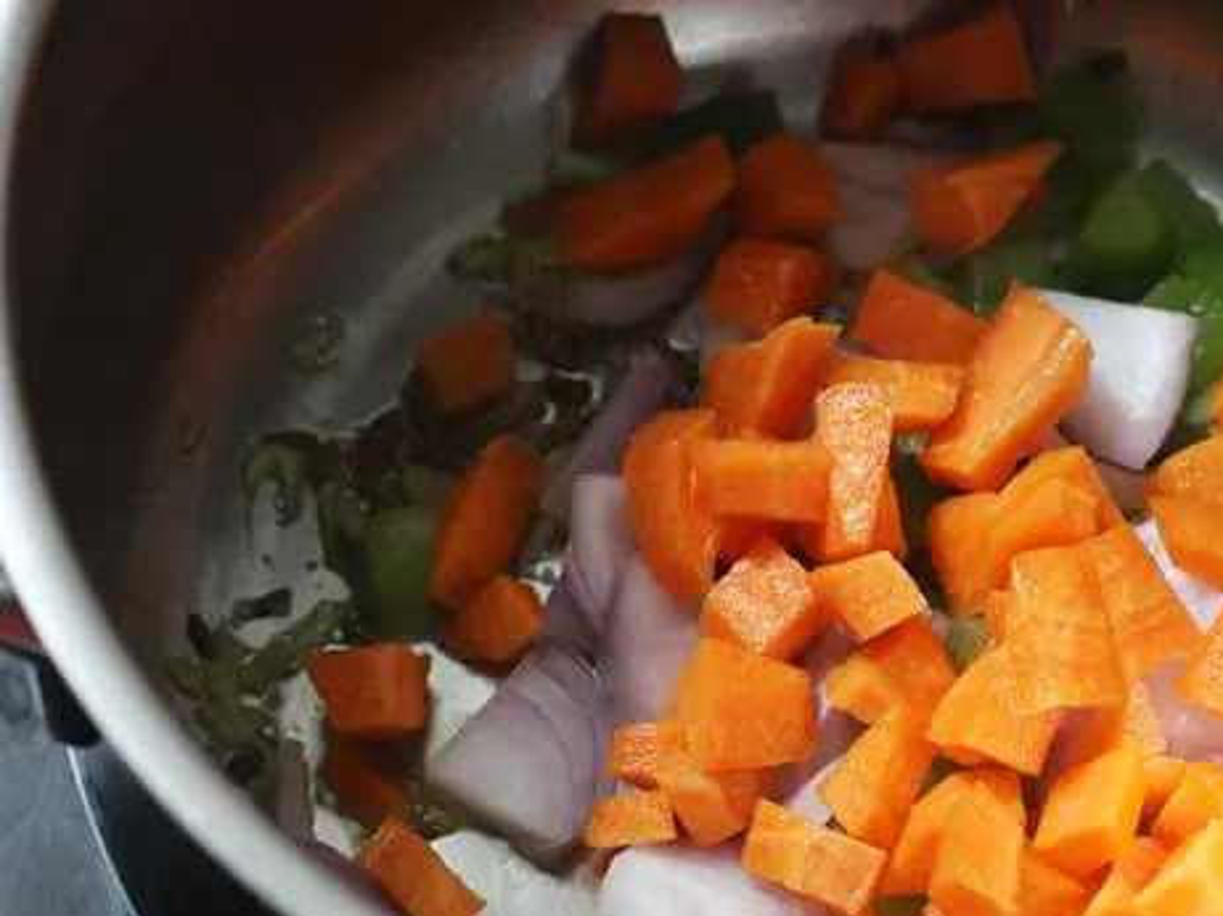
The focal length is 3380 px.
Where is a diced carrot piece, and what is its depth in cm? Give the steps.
Pixel: (1009, 393)
Opposite edges: (956, 485), (1060, 313)
Apparent size = √((1060 - 956)² + (485 - 313)²) = 201 px
Real size ≈ 2.2 cm
Depth = focal length · real size / apparent size = 3380 · 2.2 / 201 = 37.0 cm
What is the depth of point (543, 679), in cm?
37.5
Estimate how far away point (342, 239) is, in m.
0.41
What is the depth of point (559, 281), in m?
0.41
